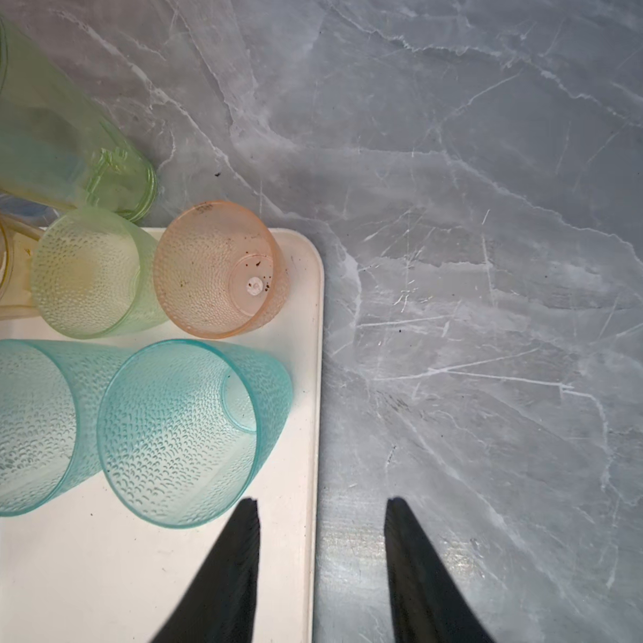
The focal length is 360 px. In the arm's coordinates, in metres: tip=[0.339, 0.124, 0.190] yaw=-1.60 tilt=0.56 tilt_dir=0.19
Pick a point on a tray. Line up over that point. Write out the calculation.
Tray: at (81, 574)
Where the gripper would land: (356, 403)
Gap right in the image ~ -0.218 m
Gap up in the image ~ -0.128 m
Image right, in the arm's axes = (cos(yaw), sin(yaw)) = (cos(-1.60), sin(-1.60)) = (-0.029, -1.000)
Image up, in the arm's axes = (-sin(yaw), cos(yaw)) = (1.000, -0.029)
Move = gap right * image right + gap up * image up = -0.218 * (-0.029, -1.000) + (-0.128) * (1.000, -0.029) = (-0.122, 0.222) m
Target = tip + move = (0.339, 0.124) + (-0.122, 0.222) = (0.217, 0.346) m
Length of the move = sqrt((-0.122)**2 + 0.222**2) = 0.253 m
Lined up before the move (within 0.02 m)? 0.253 >= 0.02, so no
